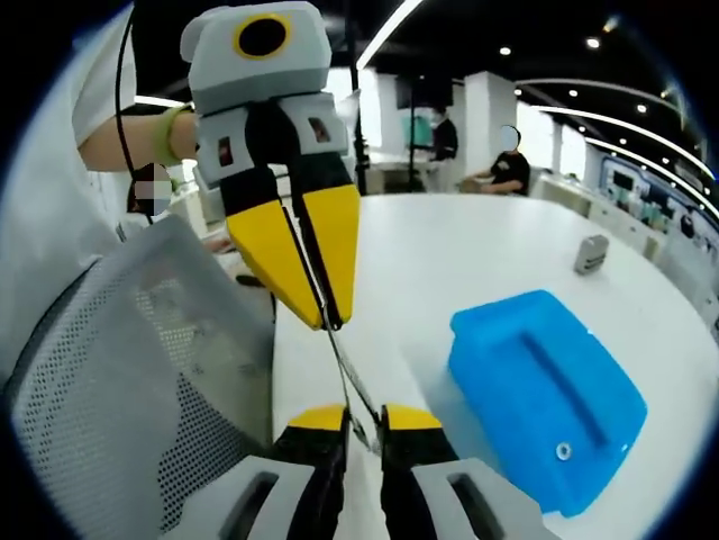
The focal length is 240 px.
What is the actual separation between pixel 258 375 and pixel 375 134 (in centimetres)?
426.4

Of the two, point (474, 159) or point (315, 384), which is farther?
point (474, 159)

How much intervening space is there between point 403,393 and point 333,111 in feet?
0.639

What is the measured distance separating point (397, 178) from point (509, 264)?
7.778 ft

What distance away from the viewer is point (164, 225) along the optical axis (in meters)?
0.147

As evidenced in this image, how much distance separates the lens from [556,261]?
0.340m

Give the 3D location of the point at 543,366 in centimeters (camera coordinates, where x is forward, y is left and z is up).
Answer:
(16.8, -17.0, -7.4)

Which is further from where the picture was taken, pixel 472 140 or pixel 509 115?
pixel 472 140

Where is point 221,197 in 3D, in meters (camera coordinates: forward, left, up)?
(0.075, 0.053, 0.034)

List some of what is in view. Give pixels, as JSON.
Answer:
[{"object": "tweezers", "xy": [345, 378]}]

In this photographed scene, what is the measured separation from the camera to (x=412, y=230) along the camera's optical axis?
0.450 meters

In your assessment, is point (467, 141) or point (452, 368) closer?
point (452, 368)

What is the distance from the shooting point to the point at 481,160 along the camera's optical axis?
3129 millimetres

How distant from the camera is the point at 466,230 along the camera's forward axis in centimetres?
45.1

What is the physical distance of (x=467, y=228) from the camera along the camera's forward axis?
0.455 metres

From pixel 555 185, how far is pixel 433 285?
10.016 feet

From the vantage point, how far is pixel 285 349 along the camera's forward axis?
0.213m

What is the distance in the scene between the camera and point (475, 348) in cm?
14.0
